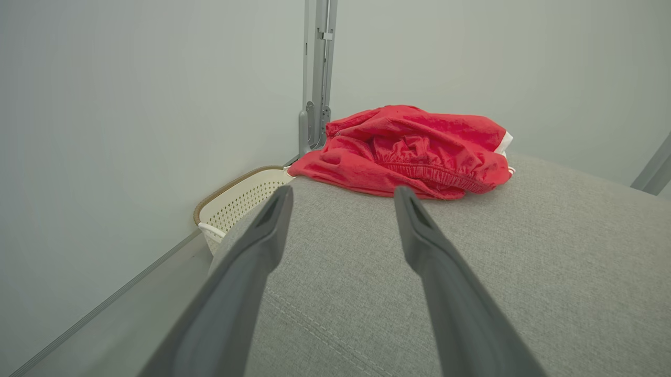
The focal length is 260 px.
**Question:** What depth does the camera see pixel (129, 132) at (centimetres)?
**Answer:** 38.2 cm

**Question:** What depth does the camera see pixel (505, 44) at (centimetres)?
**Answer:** 58.3 cm

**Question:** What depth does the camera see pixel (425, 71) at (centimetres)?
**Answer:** 68.5 cm

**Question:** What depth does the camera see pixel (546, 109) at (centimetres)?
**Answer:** 60.2 cm

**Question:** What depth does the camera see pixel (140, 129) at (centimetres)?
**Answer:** 39.0 cm

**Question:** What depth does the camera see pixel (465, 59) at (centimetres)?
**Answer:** 63.1 cm

